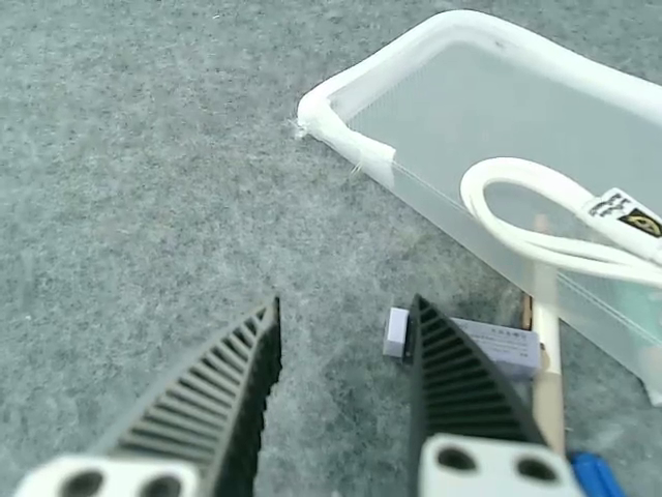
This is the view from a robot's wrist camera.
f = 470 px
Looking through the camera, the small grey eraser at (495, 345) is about 17.0 centimetres away.
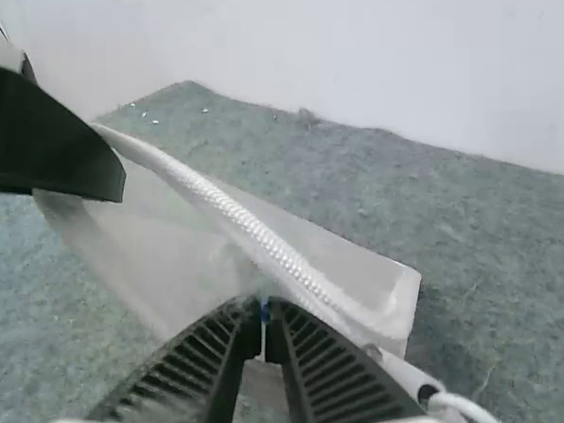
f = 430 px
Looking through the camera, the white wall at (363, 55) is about 41.6 centimetres away.
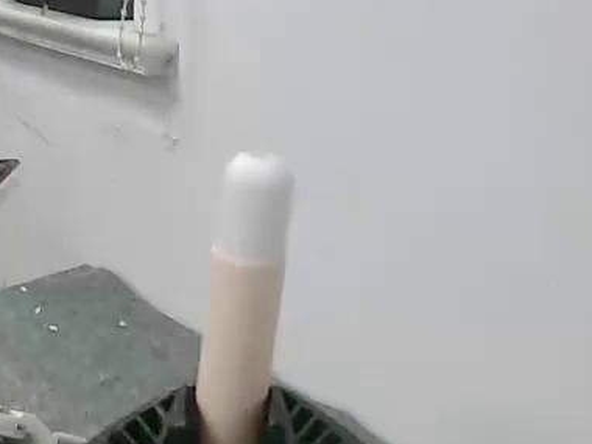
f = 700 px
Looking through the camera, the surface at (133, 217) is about 71.8 centimetres away.
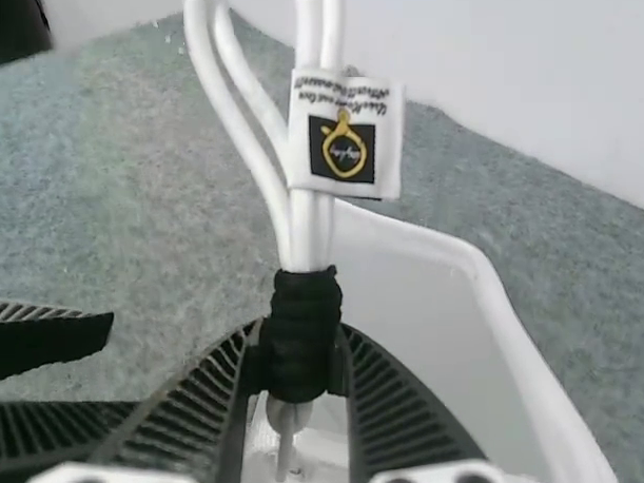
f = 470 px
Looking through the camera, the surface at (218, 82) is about 12.5 centimetres away.
